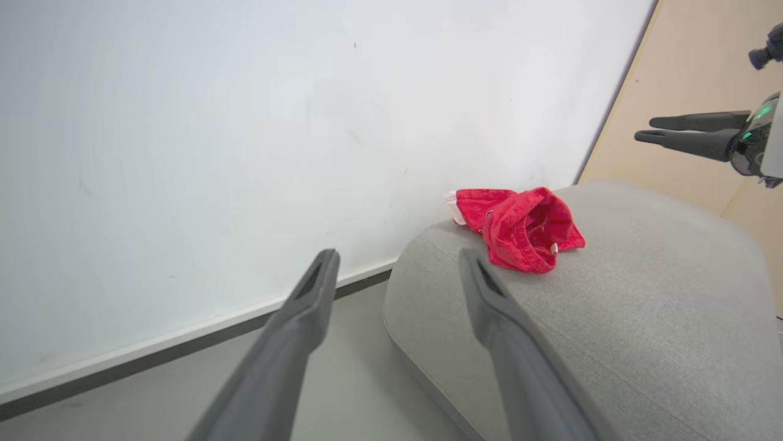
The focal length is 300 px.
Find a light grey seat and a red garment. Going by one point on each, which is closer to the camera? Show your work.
Light grey seat: at (651, 310), depth ~ 38.0 cm
Red garment: at (523, 221), depth ~ 42.1 cm
Compare the depths: 38.0 < 42.1
Answer: light grey seat
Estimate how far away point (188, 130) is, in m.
0.425
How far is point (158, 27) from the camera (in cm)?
35.3
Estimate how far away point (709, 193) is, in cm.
108.7
